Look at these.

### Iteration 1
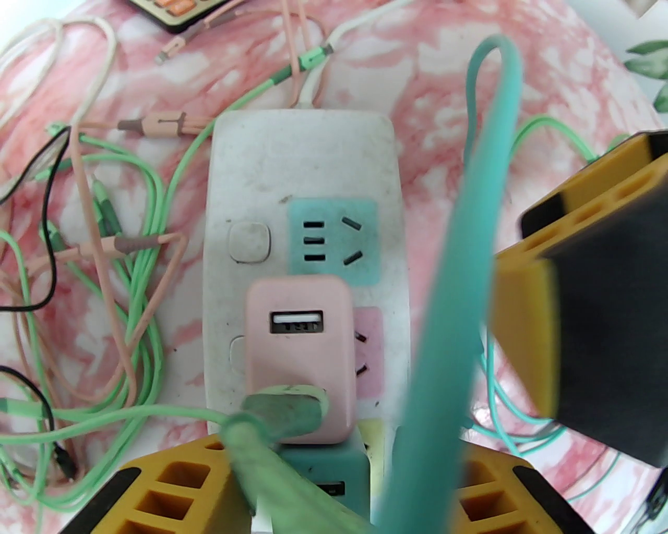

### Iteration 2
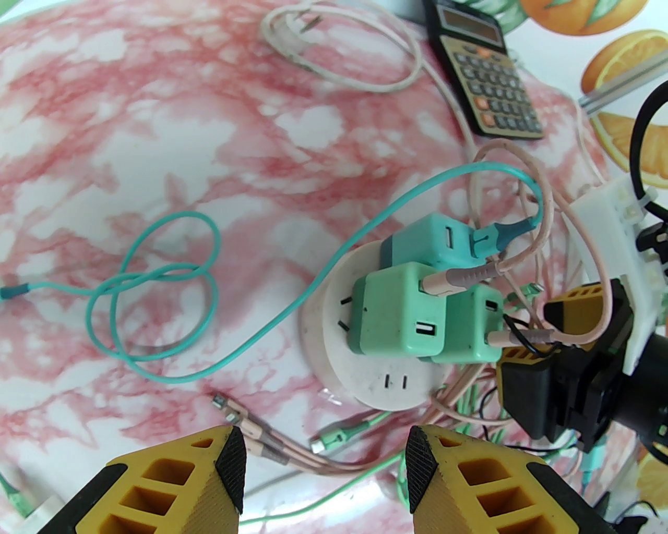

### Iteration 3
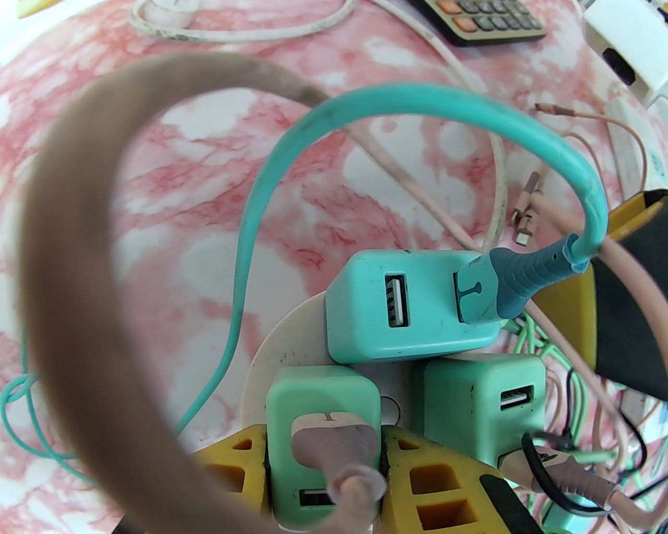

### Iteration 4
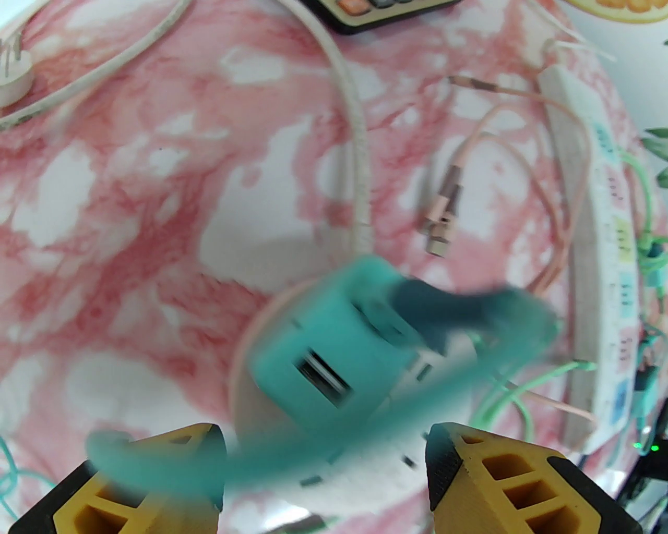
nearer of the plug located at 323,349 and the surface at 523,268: the plug located at 323,349
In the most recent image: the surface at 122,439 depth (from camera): 118 millimeters
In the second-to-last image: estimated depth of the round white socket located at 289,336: 122 millimeters
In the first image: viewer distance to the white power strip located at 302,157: 136 millimeters
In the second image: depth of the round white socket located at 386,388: 194 millimeters
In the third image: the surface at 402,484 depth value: 62 millimeters
